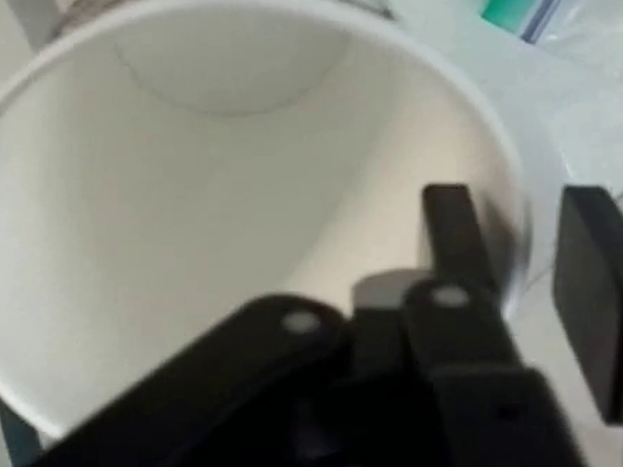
Q1. Please verify whether the lens is less than 10 cm from the spot at column 470, row 214.
A: No
B: Yes
A1. A

Q2. How far back from the lens is the spot at column 207, row 348?
A: 11.6 cm
B: 2.5 cm
C: 4.1 cm
D: 6.9 cm
A2. A

Q3. More than 10 cm between the camera and the spot at column 376, row 82?
A: No
B: Yes
A3. B

